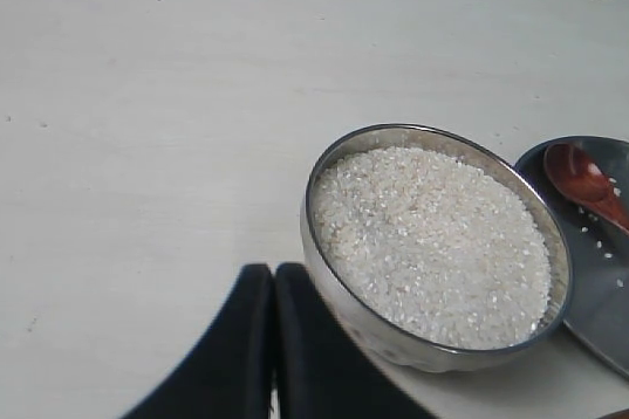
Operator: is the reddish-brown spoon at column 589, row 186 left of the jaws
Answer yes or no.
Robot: no
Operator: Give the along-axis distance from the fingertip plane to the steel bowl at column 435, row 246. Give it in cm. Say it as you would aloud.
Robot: sixteen centimetres
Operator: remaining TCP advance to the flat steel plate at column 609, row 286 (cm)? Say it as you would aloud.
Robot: twenty-one centimetres
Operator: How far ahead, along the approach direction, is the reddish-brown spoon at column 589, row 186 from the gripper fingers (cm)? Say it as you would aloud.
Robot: twenty-six centimetres
